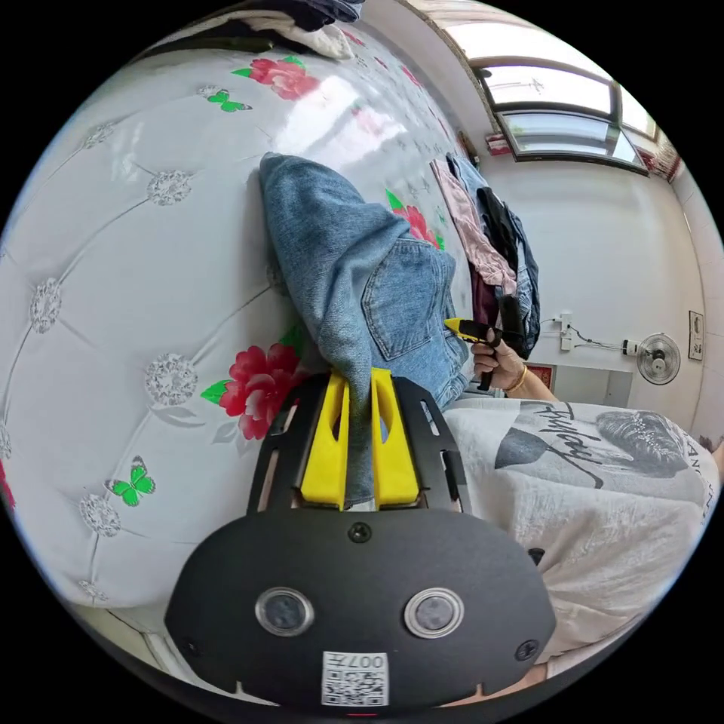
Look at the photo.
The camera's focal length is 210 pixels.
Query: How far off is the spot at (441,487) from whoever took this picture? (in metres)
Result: 0.063 m or so.
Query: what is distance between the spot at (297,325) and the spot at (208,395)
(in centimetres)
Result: approx 10.8 cm
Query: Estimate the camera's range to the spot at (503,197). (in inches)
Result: It's about 59.8 in away.
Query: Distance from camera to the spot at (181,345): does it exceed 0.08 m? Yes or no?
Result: yes
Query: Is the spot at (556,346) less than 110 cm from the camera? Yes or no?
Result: no
